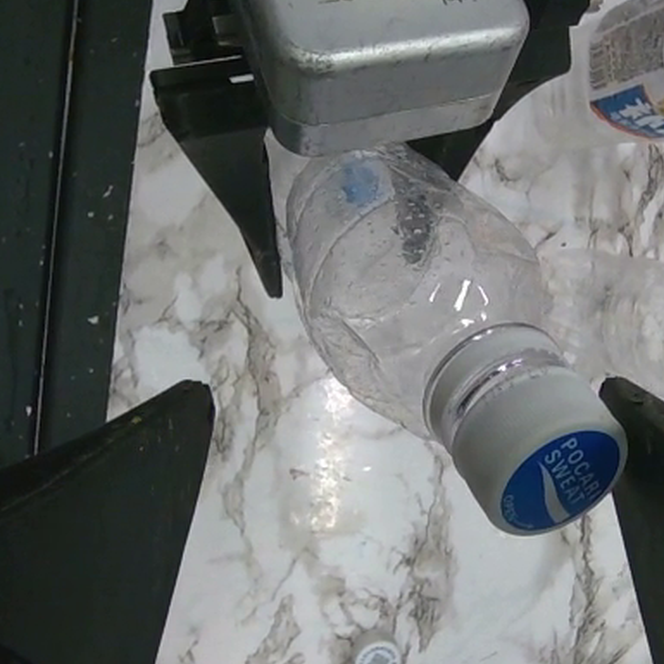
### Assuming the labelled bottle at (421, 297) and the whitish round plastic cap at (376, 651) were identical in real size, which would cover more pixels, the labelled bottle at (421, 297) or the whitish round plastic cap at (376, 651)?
the labelled bottle

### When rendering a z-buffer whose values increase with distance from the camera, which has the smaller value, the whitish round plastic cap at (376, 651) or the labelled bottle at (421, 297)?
the labelled bottle

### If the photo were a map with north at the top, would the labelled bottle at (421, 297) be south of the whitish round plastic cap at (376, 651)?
no

